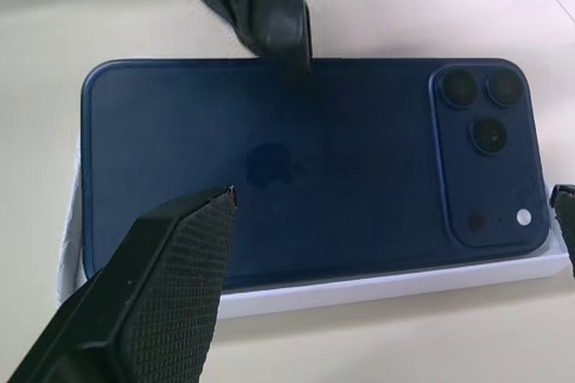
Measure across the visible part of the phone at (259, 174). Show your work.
True size ~ 15.2 cm
Endpoints: (82, 174), (541, 174)
Size in pixels = 541 - 82 = 459 px
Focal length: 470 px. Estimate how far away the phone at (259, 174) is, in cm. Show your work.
Distance = focal length * true size / size in pixels = 470 * 15.2 / 459 = 15.6 cm
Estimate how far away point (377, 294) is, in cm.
15.5
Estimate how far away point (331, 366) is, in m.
0.140
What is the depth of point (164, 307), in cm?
6.6
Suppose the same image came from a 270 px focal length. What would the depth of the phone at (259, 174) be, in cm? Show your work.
Distance = focal length * true size / size in pixels = 270 * 15.2 / 459 = 8.9 cm
